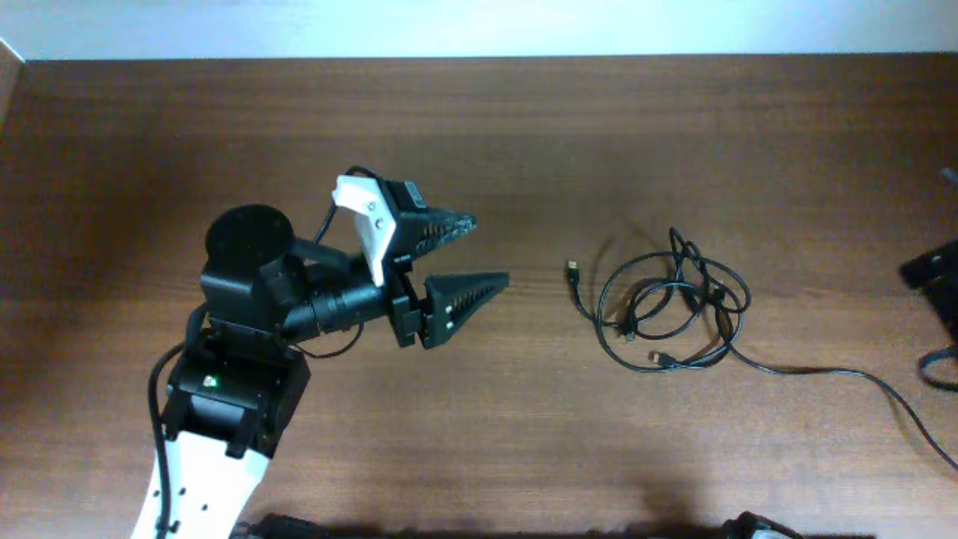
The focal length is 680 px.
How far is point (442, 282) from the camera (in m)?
0.520
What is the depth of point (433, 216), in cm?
58.3
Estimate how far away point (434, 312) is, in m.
0.520
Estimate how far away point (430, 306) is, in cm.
51.5
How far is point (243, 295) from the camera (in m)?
0.440
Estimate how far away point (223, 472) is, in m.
0.449
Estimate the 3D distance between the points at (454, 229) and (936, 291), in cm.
37.7
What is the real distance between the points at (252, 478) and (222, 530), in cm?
3.7
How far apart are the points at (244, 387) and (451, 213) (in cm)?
22.4
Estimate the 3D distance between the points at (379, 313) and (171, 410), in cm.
16.5
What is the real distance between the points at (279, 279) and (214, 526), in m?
0.166
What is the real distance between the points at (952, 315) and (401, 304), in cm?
40.6
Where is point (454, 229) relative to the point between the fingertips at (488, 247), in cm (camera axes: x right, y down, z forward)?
-3.0, -1.7, 2.2
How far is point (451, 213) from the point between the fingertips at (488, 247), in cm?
4.5
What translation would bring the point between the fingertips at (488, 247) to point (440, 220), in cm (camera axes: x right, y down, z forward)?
-4.1, -2.3, 0.7
